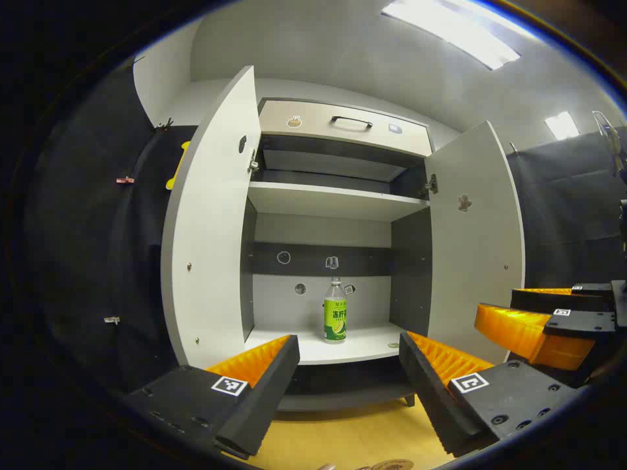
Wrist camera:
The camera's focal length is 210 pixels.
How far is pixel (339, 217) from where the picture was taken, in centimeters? 71.5 cm
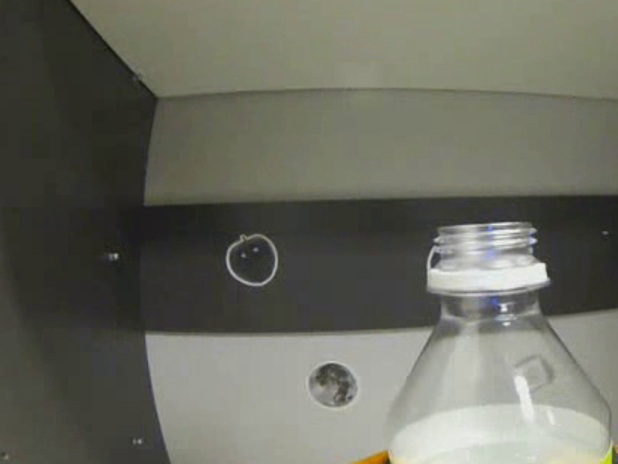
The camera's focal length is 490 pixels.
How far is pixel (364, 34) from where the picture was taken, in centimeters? 31.7 cm
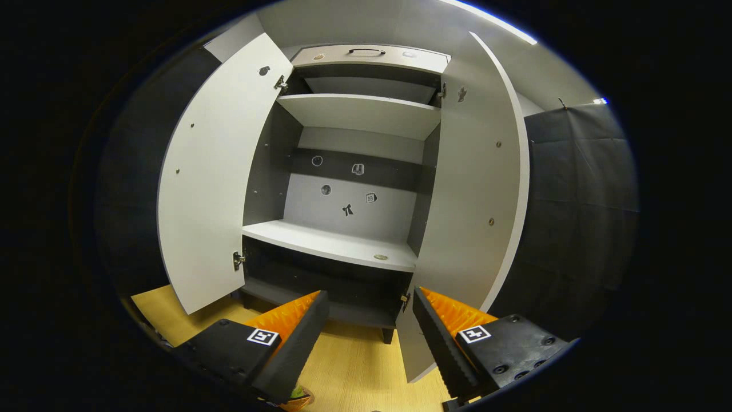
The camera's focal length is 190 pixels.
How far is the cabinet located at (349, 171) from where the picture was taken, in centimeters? 66.4 cm
